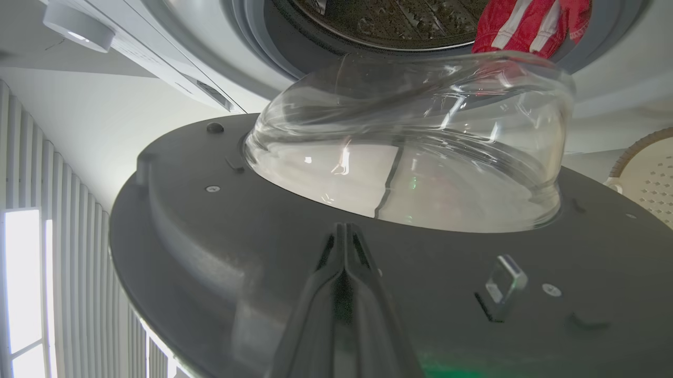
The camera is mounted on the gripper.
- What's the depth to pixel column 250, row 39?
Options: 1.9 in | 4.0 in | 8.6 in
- 8.6 in
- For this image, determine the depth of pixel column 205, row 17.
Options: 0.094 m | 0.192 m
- 0.192 m
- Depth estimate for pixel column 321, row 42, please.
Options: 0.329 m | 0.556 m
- 0.329 m
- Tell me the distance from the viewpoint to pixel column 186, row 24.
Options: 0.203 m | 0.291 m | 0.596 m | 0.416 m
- 0.203 m
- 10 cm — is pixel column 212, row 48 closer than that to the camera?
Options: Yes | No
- No
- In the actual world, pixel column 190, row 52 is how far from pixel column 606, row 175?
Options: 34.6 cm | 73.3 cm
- 73.3 cm
